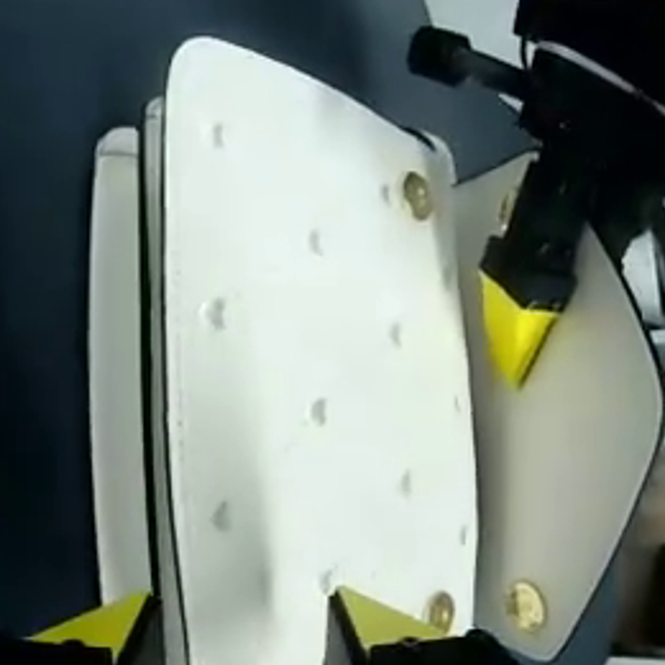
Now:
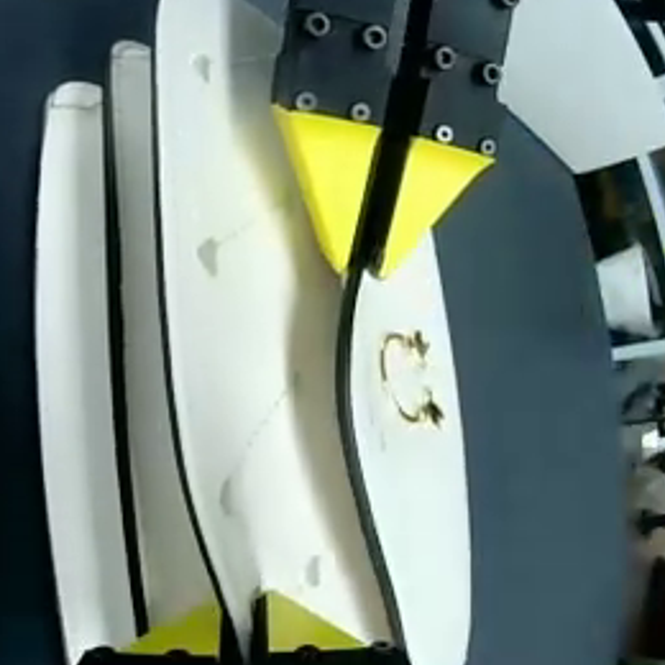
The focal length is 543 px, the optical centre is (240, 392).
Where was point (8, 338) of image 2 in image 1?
[56, 353]
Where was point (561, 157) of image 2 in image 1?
hidden
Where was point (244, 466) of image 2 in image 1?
[265, 471]
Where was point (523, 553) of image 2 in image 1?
hidden
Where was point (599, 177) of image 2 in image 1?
hidden
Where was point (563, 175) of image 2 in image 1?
hidden
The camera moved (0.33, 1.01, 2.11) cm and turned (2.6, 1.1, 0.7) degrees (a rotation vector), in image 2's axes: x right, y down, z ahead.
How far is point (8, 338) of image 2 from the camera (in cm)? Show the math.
Match in image 1: (56, 353)
Lens distortion: too large to triangulate
Depth by eye ≈ 13.4 cm
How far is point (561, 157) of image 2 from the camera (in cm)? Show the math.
Match in image 1: hidden, so can't triangulate
Depth by eye ≈ 46.8 cm
